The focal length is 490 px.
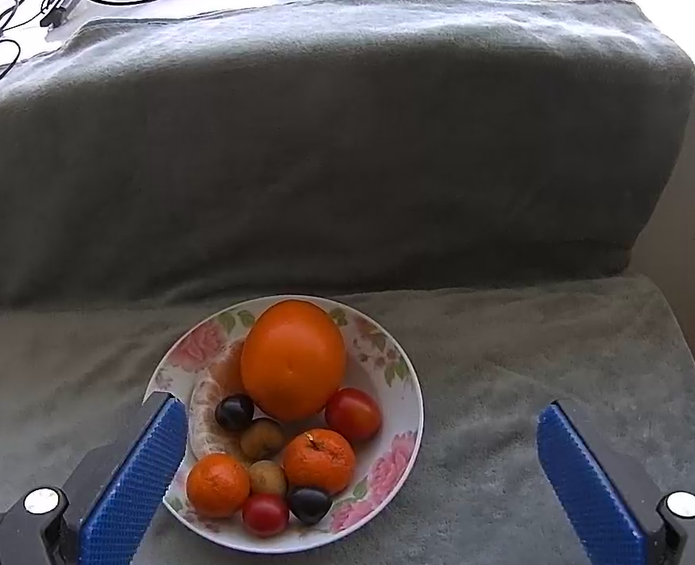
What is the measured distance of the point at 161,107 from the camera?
29.1 centimetres

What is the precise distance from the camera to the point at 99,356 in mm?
359

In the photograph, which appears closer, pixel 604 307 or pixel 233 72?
pixel 233 72

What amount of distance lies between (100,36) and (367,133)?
0.734 ft

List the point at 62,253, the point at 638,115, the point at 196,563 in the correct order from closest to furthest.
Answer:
the point at 196,563
the point at 638,115
the point at 62,253

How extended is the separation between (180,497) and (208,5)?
0.400 m

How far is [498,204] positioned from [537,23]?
0.447ft

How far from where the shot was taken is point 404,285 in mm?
394

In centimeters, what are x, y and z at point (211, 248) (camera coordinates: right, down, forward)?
(-10.9, -2.7, 38.3)

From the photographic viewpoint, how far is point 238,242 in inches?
14.86

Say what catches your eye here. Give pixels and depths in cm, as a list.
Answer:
- pale curved fruit [206, 418]: 28.7 cm
- grey-draped backrest [277, 140]: 31.3 cm
- floral bowl [396, 434]: 28.5 cm
- large orange [294, 359]: 28.0 cm

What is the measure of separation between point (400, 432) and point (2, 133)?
355 millimetres

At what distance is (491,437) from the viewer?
0.299 metres

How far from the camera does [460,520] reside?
26.6cm

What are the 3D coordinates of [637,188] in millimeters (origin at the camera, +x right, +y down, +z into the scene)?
(224, -72, 326)

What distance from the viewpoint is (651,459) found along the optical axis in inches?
10.72

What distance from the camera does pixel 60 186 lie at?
0.333m
